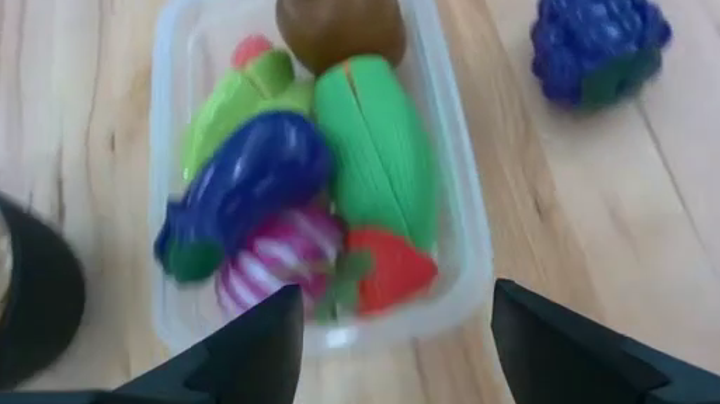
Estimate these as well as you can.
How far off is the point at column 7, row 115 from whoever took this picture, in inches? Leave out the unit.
11.4
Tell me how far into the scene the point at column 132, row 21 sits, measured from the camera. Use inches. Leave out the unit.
11.5
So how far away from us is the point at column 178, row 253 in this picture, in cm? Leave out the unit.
15.4
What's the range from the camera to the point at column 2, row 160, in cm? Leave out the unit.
27.8
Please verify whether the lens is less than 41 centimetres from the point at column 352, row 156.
yes
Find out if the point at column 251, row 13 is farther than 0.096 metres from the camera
yes
